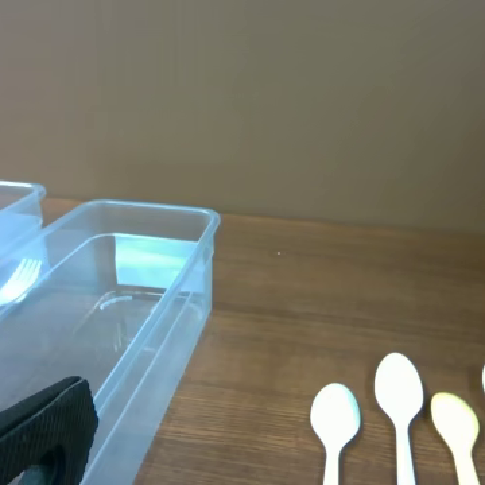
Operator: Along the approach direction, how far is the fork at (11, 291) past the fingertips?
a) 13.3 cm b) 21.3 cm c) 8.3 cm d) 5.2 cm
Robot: b)
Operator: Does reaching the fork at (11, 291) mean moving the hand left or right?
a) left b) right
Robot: a)
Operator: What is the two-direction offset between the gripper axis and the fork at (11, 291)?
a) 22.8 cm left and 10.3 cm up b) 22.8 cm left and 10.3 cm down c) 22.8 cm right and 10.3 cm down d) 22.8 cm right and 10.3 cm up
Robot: b)
